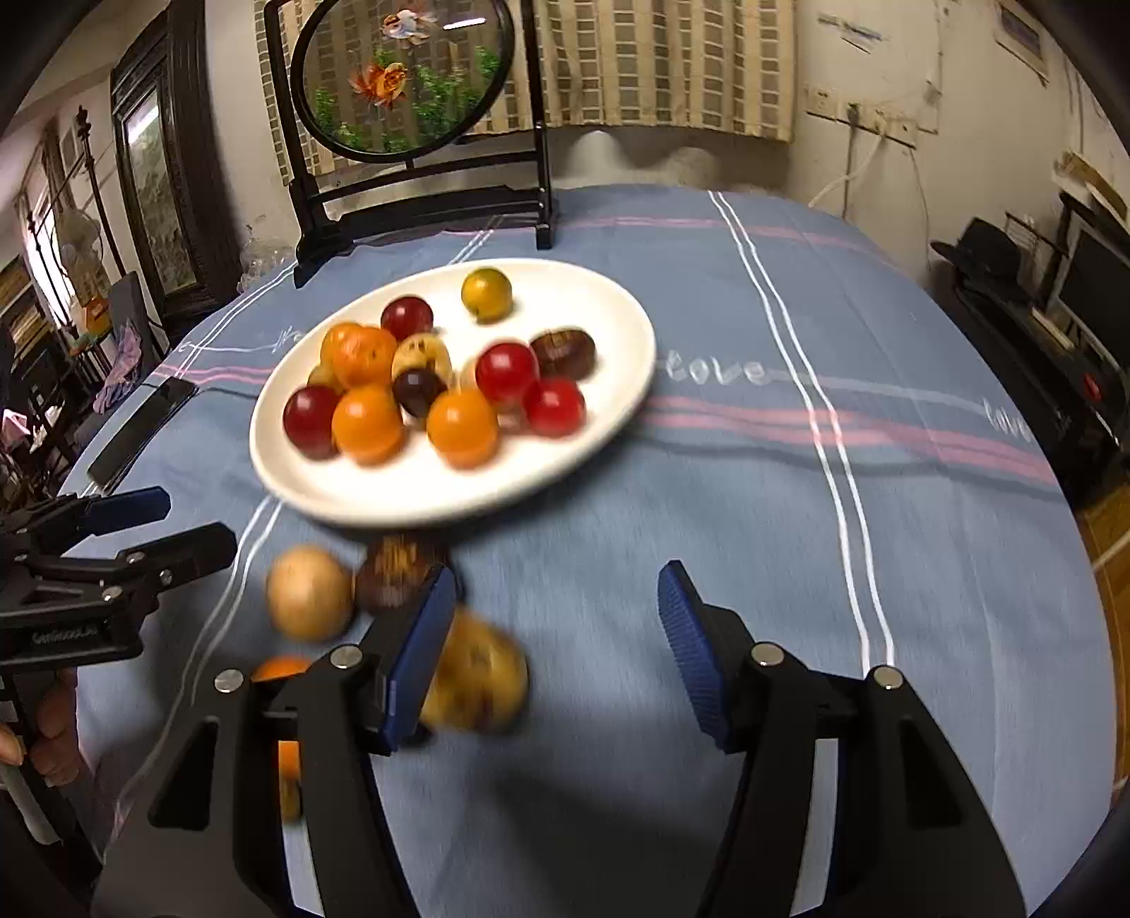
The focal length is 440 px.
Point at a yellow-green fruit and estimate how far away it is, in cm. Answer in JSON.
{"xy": [485, 293], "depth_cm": 29.2}
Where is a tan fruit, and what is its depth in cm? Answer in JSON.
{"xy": [310, 592], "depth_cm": 15.0}
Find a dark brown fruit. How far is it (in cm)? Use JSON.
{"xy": [393, 566], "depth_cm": 16.0}
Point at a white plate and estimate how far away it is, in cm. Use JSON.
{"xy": [622, 395], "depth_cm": 21.3}
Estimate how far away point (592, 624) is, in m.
0.16
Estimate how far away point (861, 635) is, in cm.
13.7
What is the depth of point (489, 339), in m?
0.30
